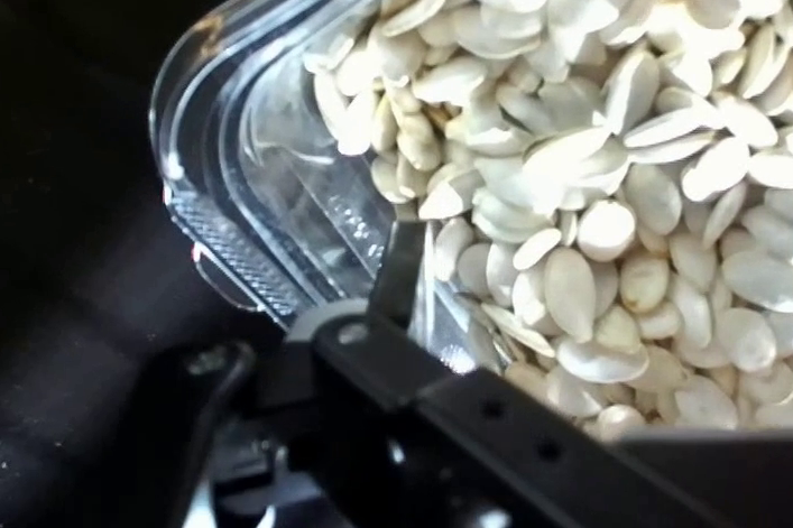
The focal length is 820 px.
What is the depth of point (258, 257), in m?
0.160
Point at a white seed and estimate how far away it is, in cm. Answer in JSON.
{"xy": [743, 329], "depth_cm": 19.1}
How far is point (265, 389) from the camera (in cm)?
11.0
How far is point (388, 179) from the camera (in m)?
0.184
